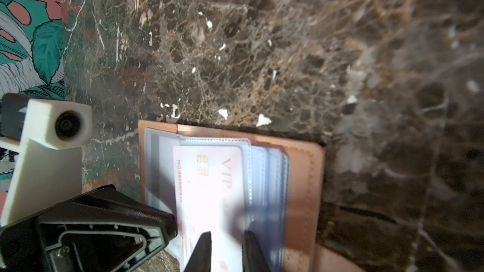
Operator: In terms of horizontal position, is the gripper to the right of the pale sleeves near [266, 183]?
[A] No
[B] Yes
Robot: [A]
Operator: To reach the VIP card near [206, 183], which way would the card holder near [305, 194] need to slide across the image, right or left?
[A] right
[B] left
Robot: [B]
